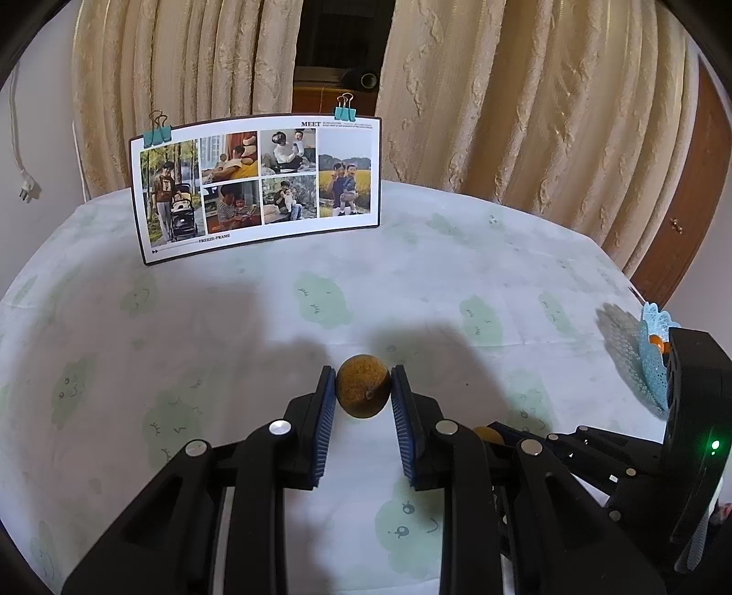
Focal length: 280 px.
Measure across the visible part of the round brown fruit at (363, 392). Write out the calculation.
Real size: about 2.8 cm
Endpoints: (363, 354), (363, 418)
Size in pixels = 418 - 354 = 64 px
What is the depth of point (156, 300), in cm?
21.3
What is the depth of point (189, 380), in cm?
16.7
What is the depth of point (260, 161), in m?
0.259
